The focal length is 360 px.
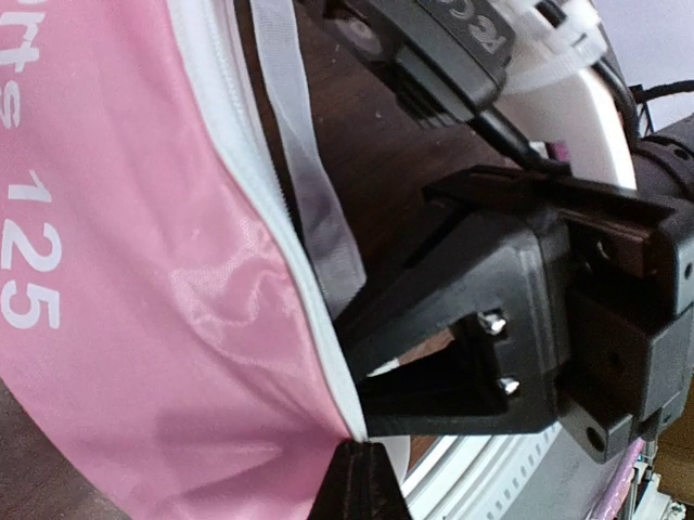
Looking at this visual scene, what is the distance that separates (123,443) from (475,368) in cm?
11.5

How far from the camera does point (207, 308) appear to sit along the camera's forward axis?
0.318ft

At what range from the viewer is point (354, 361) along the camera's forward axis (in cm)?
9.0

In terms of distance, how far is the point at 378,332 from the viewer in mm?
85

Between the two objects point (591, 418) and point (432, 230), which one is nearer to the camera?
point (591, 418)

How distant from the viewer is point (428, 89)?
0.07 meters

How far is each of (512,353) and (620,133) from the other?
5.9 centimetres

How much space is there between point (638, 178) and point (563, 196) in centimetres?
3.0

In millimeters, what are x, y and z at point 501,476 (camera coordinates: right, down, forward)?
(104, 147, 219)

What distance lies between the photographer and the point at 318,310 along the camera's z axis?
0.271 ft

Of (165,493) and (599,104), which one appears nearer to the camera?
(599,104)

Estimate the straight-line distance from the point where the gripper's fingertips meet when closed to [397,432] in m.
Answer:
0.01

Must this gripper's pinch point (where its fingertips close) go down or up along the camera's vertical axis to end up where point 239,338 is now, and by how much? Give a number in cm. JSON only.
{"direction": "up", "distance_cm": 3.5}

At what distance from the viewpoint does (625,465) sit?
1.274 feet

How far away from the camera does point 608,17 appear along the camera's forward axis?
32.7cm

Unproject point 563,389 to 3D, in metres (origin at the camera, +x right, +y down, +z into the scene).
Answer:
(0.055, 0.031, 0.083)

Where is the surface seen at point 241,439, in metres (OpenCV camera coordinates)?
(-0.036, 0.052, 0.101)

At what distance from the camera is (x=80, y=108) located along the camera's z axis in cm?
8.5

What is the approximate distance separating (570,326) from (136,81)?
0.14m

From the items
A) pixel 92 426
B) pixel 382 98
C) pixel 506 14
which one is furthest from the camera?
pixel 382 98

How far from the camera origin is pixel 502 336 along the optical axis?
0.260ft

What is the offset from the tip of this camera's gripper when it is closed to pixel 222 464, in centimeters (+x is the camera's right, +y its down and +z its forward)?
(-4.4, 1.0, 0.9)

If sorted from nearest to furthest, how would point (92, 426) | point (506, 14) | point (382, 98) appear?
point (506, 14)
point (92, 426)
point (382, 98)

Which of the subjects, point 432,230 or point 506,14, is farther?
point 432,230

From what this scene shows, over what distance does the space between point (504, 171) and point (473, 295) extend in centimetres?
5.5

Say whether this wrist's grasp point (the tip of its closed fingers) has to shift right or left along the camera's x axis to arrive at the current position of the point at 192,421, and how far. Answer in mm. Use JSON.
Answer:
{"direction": "left", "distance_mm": 52}

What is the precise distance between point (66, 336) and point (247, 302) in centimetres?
5.8
